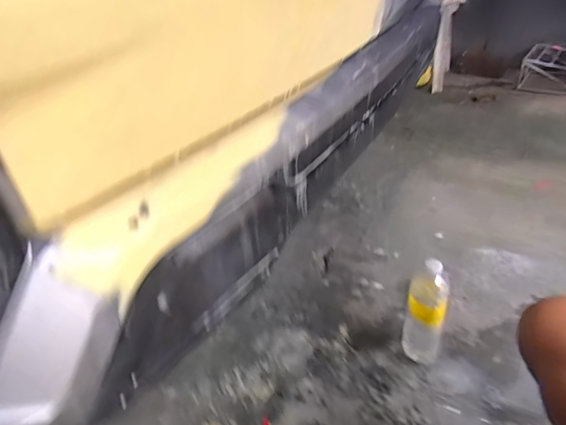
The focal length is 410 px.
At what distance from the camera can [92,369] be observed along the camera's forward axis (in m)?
0.347

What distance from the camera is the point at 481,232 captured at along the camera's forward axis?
1.257 meters

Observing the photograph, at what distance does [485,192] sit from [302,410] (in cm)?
103.6

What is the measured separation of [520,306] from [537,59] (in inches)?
71.50

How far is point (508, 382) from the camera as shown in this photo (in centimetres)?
85.3

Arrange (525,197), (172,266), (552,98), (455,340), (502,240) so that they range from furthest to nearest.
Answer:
(552,98) > (525,197) > (502,240) > (455,340) > (172,266)

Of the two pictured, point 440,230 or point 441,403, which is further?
point 440,230

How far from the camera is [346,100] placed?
568mm

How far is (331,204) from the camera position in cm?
146.6

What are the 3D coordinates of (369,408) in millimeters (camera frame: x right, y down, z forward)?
(176, 399, 836)

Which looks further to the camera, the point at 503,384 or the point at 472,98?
the point at 472,98

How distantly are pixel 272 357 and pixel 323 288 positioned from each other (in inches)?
10.91

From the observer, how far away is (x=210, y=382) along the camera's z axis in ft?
3.040

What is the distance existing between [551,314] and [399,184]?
1.264 m

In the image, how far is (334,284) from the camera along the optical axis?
1.157m

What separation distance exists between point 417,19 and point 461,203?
0.661 metres

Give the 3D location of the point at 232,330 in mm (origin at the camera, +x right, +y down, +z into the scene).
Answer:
(-126, 294, 1027)

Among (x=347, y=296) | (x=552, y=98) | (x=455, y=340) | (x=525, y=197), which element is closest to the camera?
(x=455, y=340)

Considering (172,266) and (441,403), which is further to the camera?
(441,403)

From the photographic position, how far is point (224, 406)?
2.856 ft

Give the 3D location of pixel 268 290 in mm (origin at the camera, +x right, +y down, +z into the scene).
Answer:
(-40, 218, 1141)

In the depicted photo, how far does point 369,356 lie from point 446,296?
247 mm

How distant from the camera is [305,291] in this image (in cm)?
115.6
